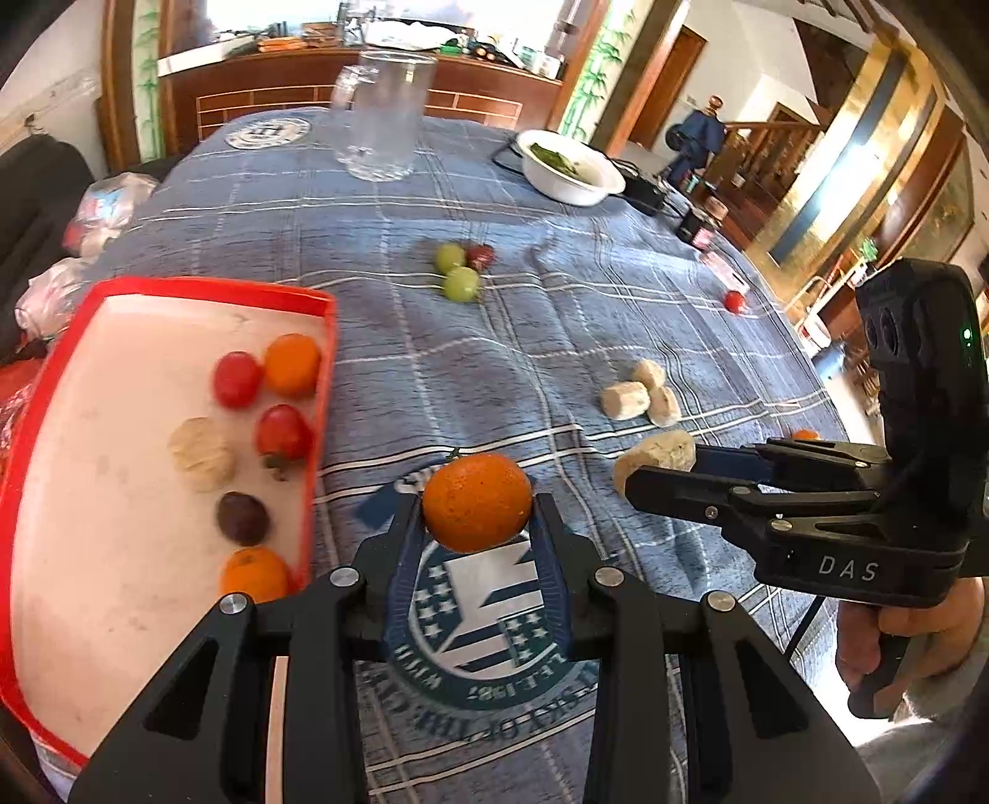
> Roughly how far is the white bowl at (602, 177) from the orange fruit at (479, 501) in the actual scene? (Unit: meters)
0.51
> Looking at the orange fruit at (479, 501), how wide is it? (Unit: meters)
0.03
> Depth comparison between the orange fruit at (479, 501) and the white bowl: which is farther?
white bowl
